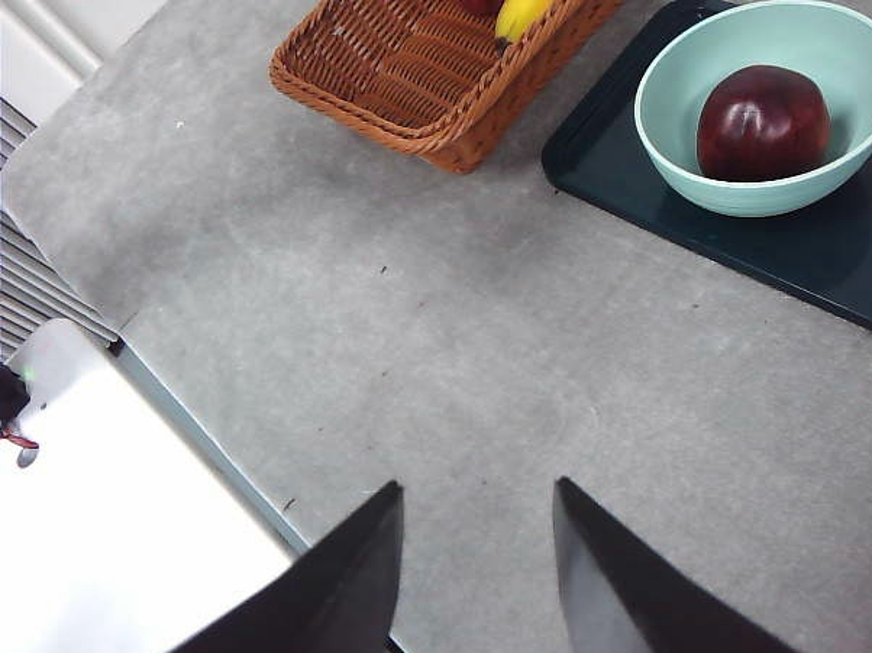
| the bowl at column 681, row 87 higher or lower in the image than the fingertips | higher |
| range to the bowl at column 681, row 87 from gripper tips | 31.7 centimetres |
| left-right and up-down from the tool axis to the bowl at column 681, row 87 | right 11.4 centimetres and up 7.4 centimetres |
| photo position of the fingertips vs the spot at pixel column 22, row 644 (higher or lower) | higher |
